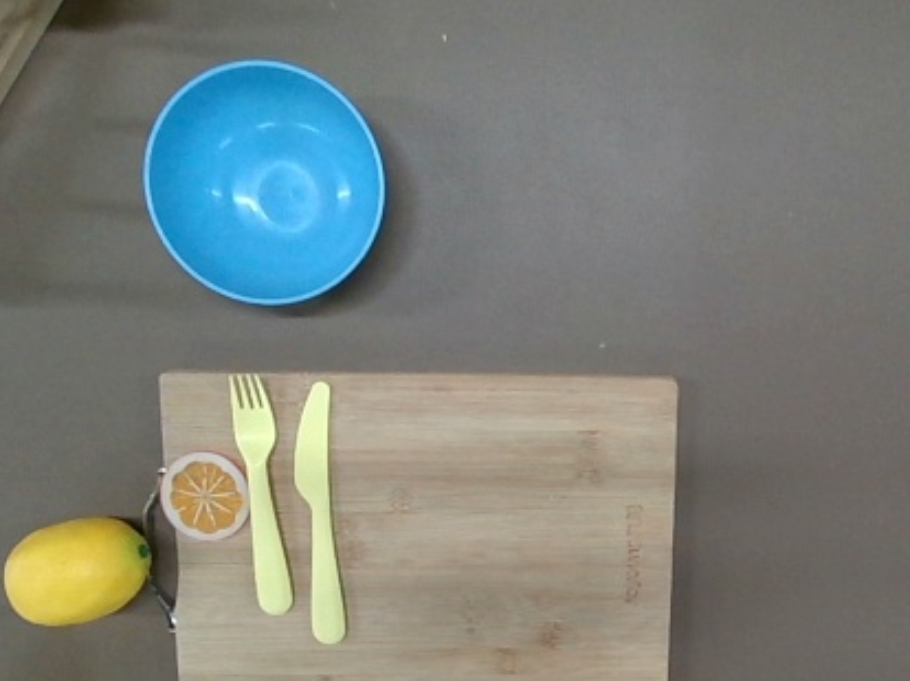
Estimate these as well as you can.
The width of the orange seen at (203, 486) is 2 inches.
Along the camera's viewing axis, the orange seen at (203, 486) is 21 inches out.
